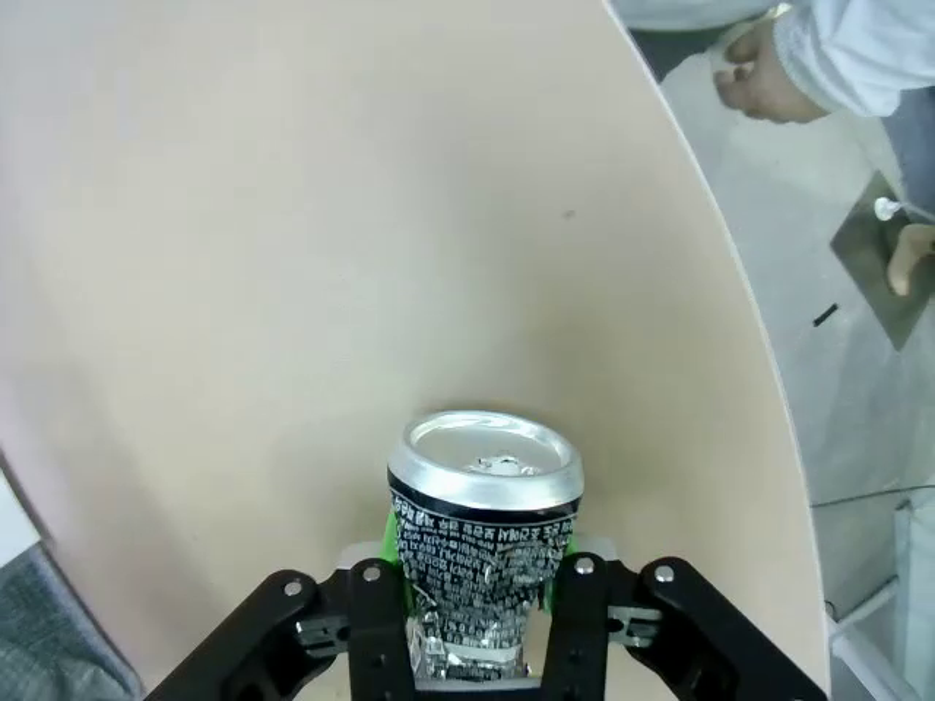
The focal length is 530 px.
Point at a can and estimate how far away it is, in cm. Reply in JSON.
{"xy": [485, 482], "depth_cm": 10.8}
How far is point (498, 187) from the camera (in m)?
0.16
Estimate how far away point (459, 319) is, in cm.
16.5
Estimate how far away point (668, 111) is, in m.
0.15
